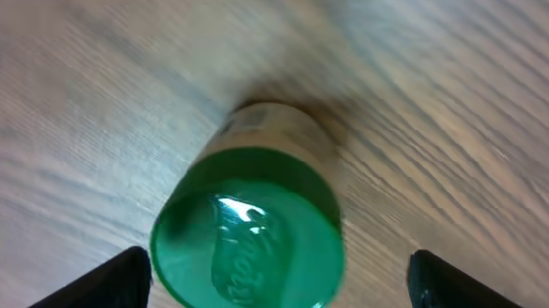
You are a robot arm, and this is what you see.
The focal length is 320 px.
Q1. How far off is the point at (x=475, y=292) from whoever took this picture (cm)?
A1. 6.6 cm.

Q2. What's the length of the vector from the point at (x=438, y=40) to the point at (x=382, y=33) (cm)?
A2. 2.7 cm.

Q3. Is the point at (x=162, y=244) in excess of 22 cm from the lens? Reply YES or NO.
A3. NO.

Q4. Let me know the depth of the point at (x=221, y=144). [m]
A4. 0.121 m.

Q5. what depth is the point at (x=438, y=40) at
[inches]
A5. 5.8 in.

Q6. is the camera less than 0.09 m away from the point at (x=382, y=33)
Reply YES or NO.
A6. NO.

